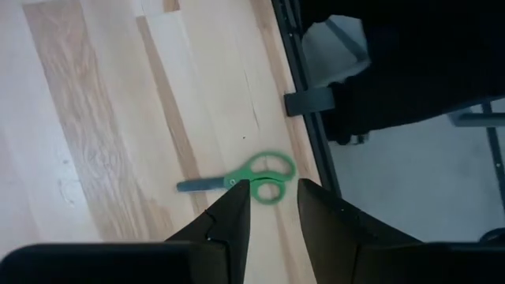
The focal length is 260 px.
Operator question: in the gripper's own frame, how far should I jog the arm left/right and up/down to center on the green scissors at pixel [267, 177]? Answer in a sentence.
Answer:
It's 0.3 cm to the right and 7.2 cm down in the gripper's frame.
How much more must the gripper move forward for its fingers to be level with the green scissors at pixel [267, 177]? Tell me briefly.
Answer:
About 15.2 cm along the axis.
